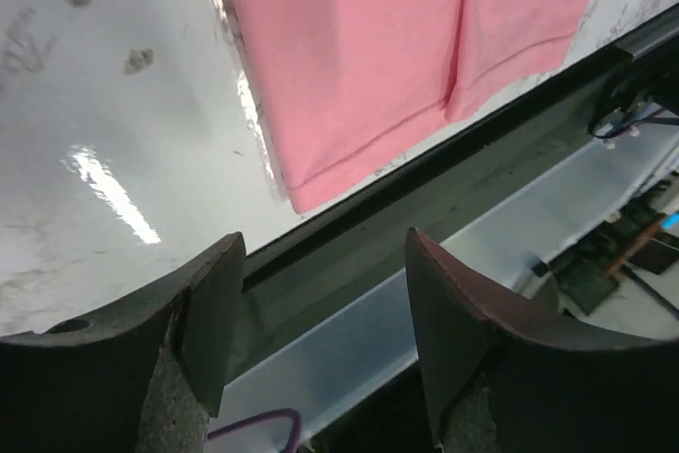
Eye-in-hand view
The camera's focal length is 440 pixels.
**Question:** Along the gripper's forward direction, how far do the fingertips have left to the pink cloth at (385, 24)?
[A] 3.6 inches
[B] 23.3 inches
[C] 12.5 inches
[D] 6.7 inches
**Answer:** [A]

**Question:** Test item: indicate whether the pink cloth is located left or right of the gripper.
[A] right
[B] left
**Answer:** [A]

